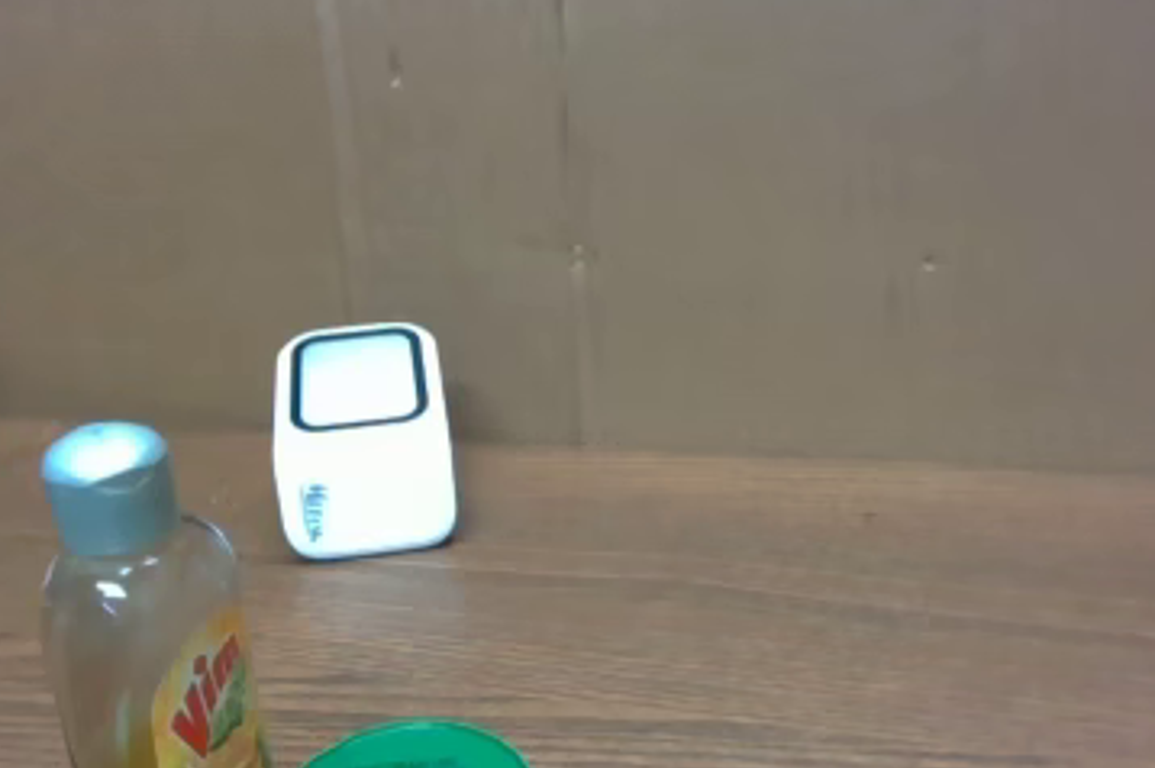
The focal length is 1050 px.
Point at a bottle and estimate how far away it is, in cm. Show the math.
Position in the image: (146, 646)
Edges: (63, 715), (250, 681)
Apparent size = sqrt((250 - 63)**2 + (715 - 681)**2) = 190 px
True size ~ 5.0 cm
Depth = focal length * true size / apparent size = 1050 * 5.0 / 190 = 27.6 cm
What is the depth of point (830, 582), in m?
0.486
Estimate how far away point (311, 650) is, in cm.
46.8
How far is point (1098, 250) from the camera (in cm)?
52.2
